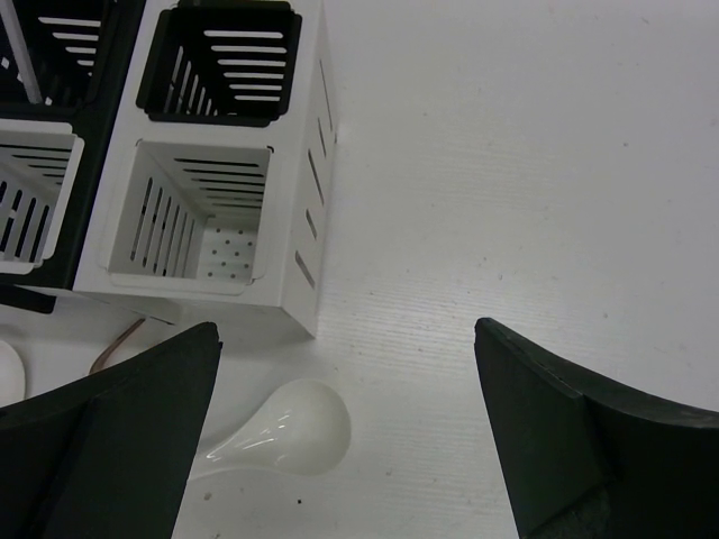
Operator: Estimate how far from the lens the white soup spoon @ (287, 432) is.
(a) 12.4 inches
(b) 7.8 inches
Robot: a
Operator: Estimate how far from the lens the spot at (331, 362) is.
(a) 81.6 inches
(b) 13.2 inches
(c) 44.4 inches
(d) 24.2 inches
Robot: b
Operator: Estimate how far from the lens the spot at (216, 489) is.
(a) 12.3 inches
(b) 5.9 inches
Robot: a
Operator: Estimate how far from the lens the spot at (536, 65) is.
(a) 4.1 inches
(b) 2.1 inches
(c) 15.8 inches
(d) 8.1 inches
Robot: c
